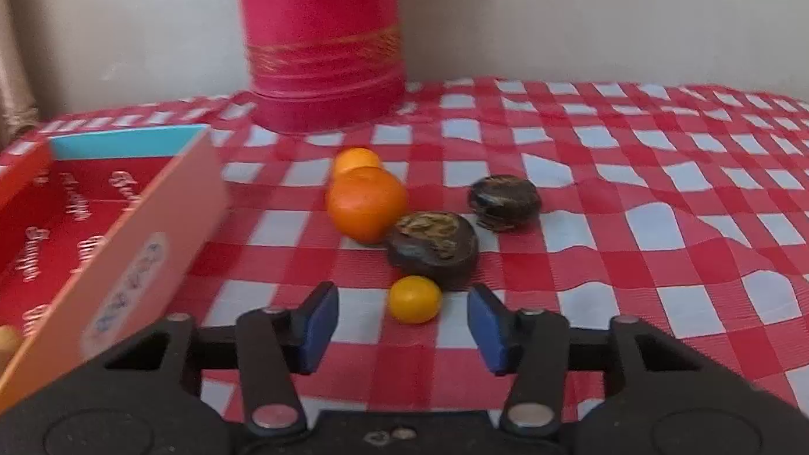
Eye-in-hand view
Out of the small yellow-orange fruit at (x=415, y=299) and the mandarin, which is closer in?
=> small yellow-orange fruit
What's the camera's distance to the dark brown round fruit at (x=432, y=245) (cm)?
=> 19.1
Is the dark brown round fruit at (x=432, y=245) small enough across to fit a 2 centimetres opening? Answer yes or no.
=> no
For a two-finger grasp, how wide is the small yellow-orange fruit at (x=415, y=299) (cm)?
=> 2.3
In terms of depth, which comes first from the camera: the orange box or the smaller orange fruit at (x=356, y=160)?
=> orange box
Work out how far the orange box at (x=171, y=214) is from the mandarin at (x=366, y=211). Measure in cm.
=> 10.1
